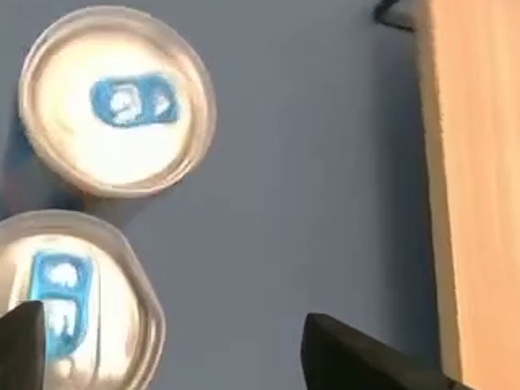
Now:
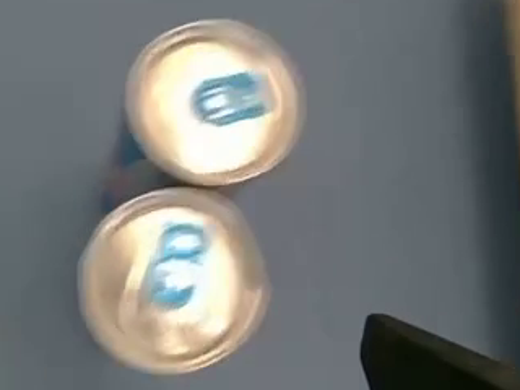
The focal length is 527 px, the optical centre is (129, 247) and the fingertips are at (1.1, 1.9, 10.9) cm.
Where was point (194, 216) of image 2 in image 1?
[71, 244]
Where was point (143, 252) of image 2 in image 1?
[15, 287]
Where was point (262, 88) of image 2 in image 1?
[173, 90]
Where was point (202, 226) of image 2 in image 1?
[81, 256]
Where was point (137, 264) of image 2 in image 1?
[9, 301]
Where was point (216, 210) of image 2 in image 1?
[100, 235]
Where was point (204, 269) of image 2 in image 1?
[86, 306]
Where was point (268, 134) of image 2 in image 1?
[178, 143]
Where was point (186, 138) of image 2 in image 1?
[85, 142]
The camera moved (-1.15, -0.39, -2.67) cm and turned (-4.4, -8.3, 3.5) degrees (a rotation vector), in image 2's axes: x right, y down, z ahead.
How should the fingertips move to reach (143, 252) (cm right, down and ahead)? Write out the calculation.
In image 1: (15, 287)
Lens distortion: small
With the camera's turn undone = (15, 287) rotated by (4.4, 8.3, -3.5) degrees = (95, 250)
Shift in x = 95 − 143 = -48 px
Pixels from centre = 95 − 129 = -34 px
Depth = (focal length × move right − pixels from centre × move ahead) ÷ shift = (527 × (-1.15) − (-34) × (-2.67)) ÷ (-48) = (-606.05 − 90.78) ÷ (-48) = -696.83 ÷ (-48) = 14.5 cm
Right of the camera = (x − centre x) × depth ÷ focal length = (143 − 129) × 14.5 ÷ 527 = 0.4 cm
Down from the camera = (y − centre y) × depth ÷ focal length = (252 − 247) × 14.5 ÷ 527 = 0.1 cm
From the fingertips = (right, down, depth) − fingertips = (0.4, 0.1, 14.5) − (1.1, 1.9, 10.9) = (-0.7, -1.8, 3.6) cm
Would closing now pinch that exact spot? no
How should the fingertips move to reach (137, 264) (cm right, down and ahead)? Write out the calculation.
In image 1: (9, 301)
Lens distortion: small
With the camera's turn undone = (9, 301) rotated by (4.4, 8.3, -3.5) degrees = (90, 264)
Shift in x = 90 − 137 = -47 px
Pixels from centre = 90 − 129 = -39 px
Depth = (focal length × move right − pixels from centre × move ahead) ÷ shift = (527 × (-1.15) − (-39) × (-2.67)) ÷ (-47) = (-606.05 − 104.13) ÷ (-47) = -710.18 ÷ (-47) = 15.1 cm
Right of the camera = (x − centre x) × depth ÷ focal length = (137 − 129) × 15.1 ÷ 527 = 0.2 cm
Down from the camera = (y − centre y) × depth ÷ focal length = (264 − 247) × 15.1 ÷ 527 = 0.5 cm
From the fingertips = (right, down, depth) − fingertips = (0.2, 0.5, 15.1) − (1.1, 1.9, 10.9) = (-0.9, -1.4, 4.2) cm
Would closing now pinch that exact spot? no
